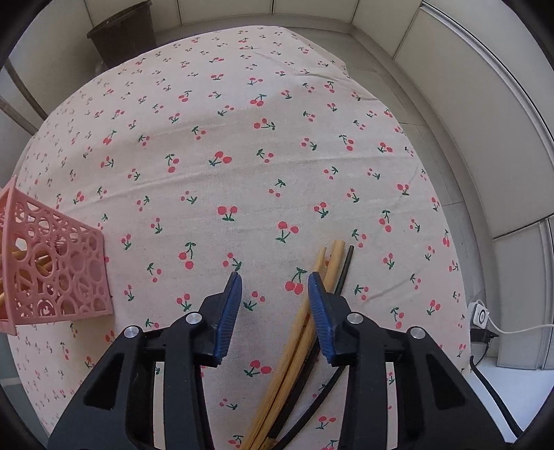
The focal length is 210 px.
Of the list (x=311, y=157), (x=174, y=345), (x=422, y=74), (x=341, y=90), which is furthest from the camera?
(x=422, y=74)

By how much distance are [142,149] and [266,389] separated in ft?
0.706

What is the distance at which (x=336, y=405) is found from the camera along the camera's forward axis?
11.3 centimetres

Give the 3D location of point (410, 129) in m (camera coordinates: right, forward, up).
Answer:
(0.437, 0.549, 0.317)

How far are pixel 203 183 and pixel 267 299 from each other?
0.095 metres

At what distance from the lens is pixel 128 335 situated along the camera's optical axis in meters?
0.060

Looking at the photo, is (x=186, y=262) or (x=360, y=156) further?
(x=360, y=156)

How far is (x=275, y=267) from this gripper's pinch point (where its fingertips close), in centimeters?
1.2

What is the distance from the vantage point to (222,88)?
0.570ft

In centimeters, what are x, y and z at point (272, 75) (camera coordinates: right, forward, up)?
(-0.5, 18.3, 15.7)

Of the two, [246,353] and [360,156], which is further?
[360,156]

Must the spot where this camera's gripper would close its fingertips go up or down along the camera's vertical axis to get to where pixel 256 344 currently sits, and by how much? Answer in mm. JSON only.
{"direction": "down", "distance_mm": 43}

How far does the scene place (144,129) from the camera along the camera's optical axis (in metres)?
0.155

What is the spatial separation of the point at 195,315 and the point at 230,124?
0.489 ft

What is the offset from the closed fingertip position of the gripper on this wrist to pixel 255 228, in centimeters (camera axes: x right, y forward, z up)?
(-1.5, 1.6, 3.3)

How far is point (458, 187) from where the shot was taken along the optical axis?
1.666 feet

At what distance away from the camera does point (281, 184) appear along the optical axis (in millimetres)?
157

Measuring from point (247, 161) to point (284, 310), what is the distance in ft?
0.366

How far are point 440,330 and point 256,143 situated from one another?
9.09 inches

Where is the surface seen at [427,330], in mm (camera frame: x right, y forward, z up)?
(128, 133, -89)

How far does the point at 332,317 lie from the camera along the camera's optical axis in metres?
0.081

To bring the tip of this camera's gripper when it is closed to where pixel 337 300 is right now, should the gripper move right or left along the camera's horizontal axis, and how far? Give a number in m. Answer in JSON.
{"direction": "right", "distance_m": 0.028}

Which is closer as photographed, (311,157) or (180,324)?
(180,324)

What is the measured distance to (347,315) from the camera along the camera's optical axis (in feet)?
0.260

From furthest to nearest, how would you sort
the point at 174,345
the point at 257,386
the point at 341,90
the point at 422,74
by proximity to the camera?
the point at 422,74 > the point at 341,90 > the point at 257,386 > the point at 174,345

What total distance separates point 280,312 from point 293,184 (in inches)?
3.62

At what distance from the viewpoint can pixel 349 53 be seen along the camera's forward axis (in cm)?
66.5
